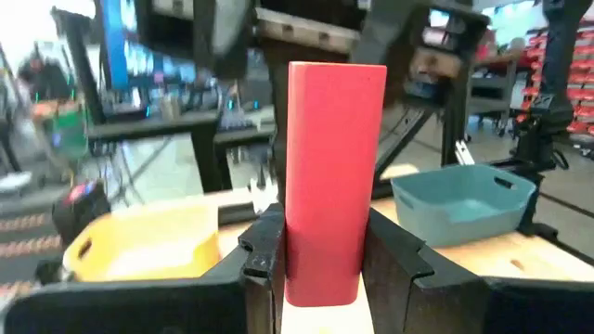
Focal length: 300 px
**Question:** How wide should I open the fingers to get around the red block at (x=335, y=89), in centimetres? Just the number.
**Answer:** 2.4

